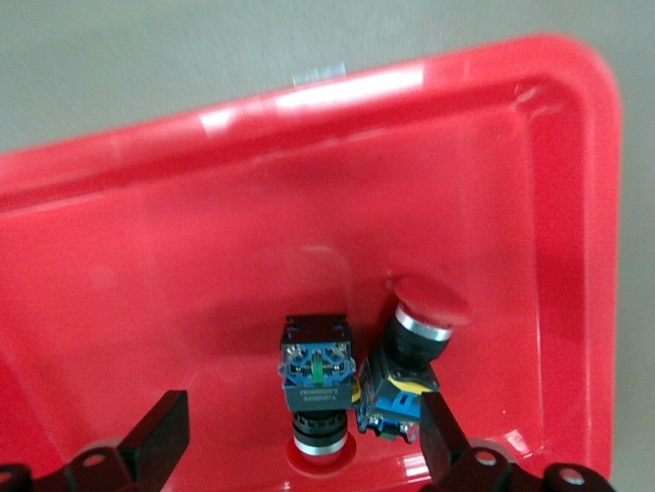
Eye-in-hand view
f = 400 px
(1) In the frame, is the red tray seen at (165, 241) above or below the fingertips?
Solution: above
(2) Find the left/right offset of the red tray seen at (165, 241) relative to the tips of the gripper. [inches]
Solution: left by 2.8
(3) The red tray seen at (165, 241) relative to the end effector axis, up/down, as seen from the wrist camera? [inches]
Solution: up by 2.5
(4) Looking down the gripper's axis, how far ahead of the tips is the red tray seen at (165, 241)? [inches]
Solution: 1.3
